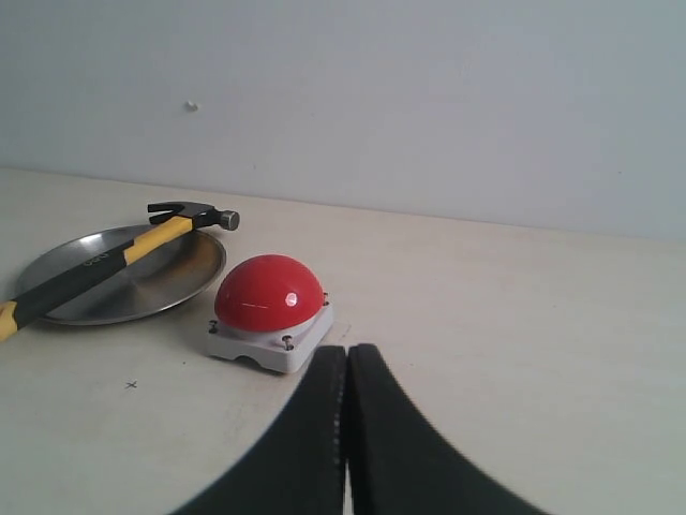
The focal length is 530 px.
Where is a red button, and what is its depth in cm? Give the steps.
Location: (270, 292)
Edges: (218, 292), (323, 292)
Span in the image = 323 - 218 = 105 px
True span ≈ 8.8 cm
Depth = focal length × true span / span in the image = 530 × 8.8 / 105 = 44.4 cm
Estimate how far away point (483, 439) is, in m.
0.364
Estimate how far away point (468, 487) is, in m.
0.066
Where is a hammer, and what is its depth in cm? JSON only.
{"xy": [184, 217], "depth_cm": 60.4}
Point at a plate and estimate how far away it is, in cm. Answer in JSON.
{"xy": [179, 268], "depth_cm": 58.9}
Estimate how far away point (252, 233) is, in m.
0.677
